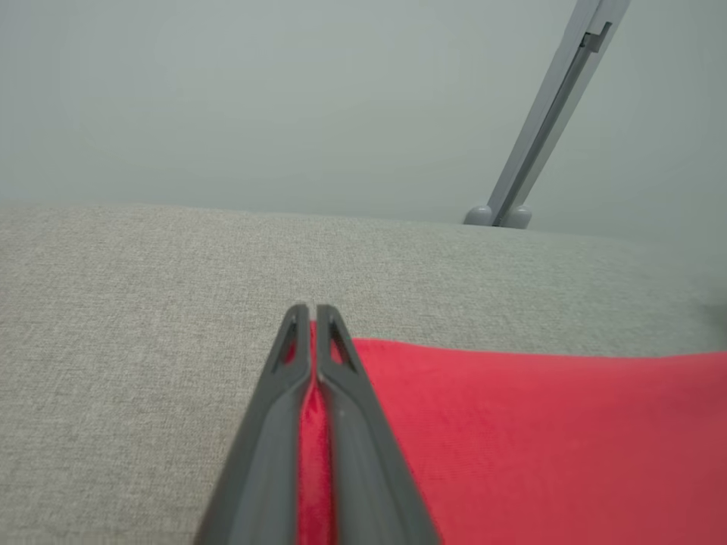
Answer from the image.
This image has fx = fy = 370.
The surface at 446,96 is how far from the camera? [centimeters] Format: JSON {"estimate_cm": 50.9}
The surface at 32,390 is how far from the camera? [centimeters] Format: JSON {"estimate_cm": 14.3}
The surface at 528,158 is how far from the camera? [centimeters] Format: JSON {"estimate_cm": 60.1}
